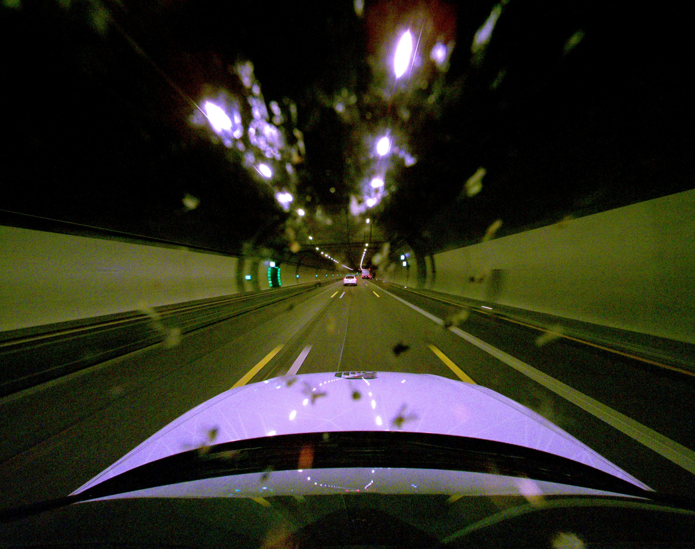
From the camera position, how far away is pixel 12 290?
7.65 metres

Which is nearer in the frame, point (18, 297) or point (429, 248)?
point (18, 297)

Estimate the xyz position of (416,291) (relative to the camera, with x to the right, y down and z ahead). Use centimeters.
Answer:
(543, 155, 2220)

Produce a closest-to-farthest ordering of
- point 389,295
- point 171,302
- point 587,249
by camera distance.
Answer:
point 587,249, point 171,302, point 389,295

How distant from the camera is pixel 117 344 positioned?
5.03 metres

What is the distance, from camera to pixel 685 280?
529 cm

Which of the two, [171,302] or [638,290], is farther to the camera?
[171,302]

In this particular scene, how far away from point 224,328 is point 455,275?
1461cm

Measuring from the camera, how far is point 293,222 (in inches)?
1007

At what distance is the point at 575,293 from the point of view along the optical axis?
7.91 m

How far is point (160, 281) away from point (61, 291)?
4.53 meters

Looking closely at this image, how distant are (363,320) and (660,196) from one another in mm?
7602

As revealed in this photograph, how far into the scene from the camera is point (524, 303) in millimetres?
10035

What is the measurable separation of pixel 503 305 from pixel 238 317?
1079 cm

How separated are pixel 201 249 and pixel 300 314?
407 inches

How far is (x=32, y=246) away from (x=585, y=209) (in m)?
16.5

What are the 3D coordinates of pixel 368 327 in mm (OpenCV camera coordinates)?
(452, 1541, 7372)

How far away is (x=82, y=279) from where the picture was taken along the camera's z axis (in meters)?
9.66

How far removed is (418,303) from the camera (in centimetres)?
1330

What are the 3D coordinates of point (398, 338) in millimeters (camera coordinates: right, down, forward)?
(1095, 1540, 6213)

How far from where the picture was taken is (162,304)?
13278 mm

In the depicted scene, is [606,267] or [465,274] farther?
[465,274]

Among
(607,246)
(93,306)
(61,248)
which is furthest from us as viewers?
(93,306)
